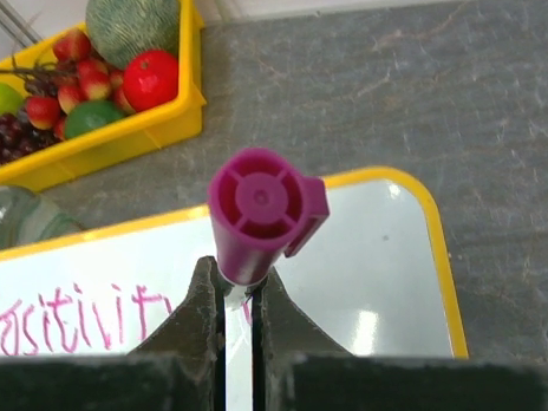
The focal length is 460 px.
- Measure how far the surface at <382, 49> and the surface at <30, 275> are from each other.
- 40.6 centimetres
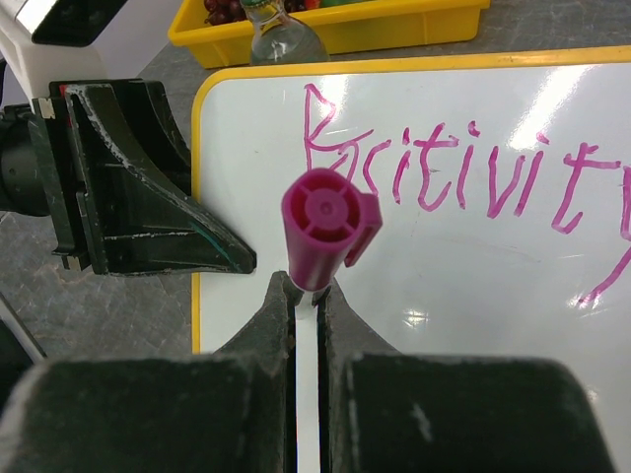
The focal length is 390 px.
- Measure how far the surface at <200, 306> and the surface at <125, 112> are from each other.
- 12.4 centimetres
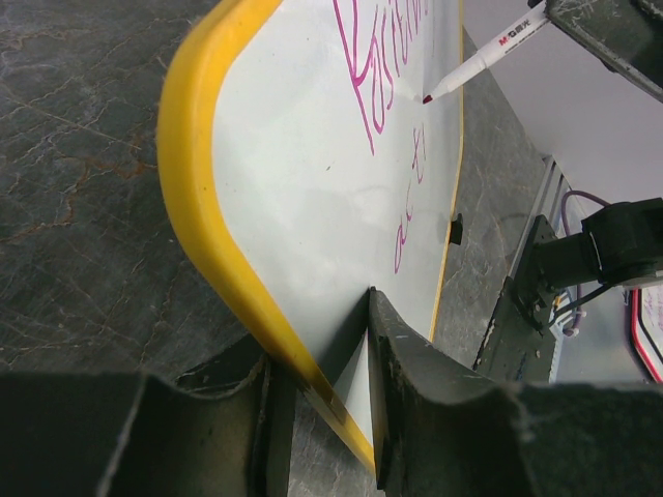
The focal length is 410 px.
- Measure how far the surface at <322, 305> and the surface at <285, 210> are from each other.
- 3.3 centimetres
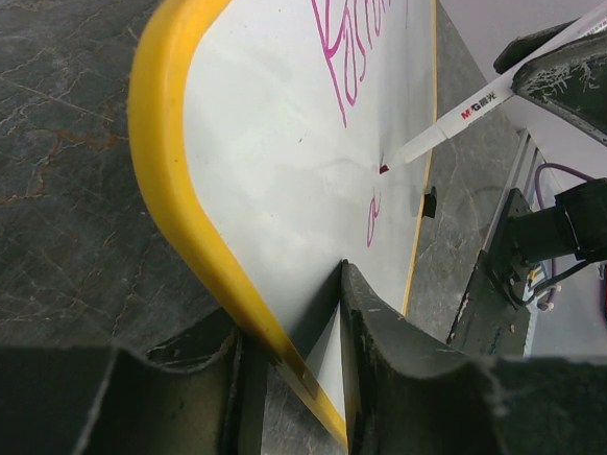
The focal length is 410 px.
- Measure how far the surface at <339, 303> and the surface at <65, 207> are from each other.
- 14.8 centimetres
